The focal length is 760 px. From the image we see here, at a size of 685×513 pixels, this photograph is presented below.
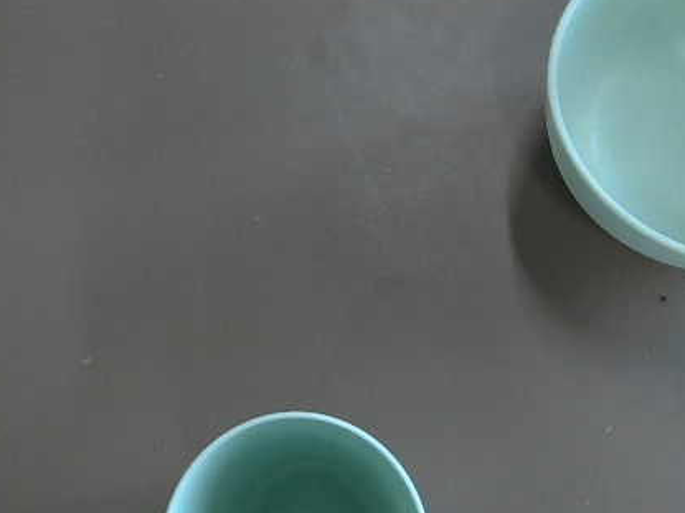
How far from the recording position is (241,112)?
1.110 ft

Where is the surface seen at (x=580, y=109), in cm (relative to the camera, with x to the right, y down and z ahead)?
(9.8, -6.1, 32.1)

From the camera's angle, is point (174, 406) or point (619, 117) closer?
point (174, 406)

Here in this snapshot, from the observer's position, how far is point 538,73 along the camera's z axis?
0.342 metres

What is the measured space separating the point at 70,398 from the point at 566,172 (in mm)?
212

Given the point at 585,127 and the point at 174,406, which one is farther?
the point at 585,127

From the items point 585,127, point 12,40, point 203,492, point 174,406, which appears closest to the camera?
point 203,492

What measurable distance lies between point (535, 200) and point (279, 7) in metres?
0.145

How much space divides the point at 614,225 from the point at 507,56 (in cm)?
10.6

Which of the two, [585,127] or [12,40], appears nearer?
[585,127]

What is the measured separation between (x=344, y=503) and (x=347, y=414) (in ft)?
0.112

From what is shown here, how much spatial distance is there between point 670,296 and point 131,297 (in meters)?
0.221

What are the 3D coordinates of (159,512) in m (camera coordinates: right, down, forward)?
(-0.071, 0.099, 0.291)

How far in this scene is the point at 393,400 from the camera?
30.2 cm

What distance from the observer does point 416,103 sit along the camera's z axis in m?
0.339

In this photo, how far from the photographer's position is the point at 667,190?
32.1 cm

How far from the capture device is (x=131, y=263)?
0.319 m

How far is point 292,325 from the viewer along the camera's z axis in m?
0.311

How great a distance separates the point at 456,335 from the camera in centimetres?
30.9

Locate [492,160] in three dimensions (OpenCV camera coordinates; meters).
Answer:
(0.064, -0.041, 0.330)

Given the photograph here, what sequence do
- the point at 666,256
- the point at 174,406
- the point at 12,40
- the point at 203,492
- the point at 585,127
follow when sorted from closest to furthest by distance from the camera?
the point at 203,492 < the point at 666,256 < the point at 174,406 < the point at 585,127 < the point at 12,40

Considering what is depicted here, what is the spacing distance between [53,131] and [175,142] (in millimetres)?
55

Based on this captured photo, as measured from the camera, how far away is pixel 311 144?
13.13 inches
